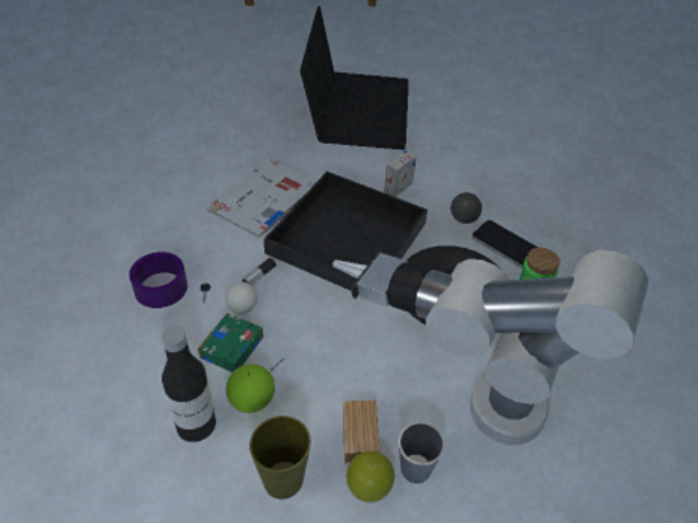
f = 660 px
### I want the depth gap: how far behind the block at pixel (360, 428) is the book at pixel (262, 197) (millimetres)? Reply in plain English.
Around 383 mm deeper.

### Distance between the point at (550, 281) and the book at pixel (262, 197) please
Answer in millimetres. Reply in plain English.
The distance is about 734 mm.

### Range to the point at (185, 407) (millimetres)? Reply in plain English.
975 mm from the camera.

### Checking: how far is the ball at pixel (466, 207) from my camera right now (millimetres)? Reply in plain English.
The ball at pixel (466, 207) sits about 1348 mm away.

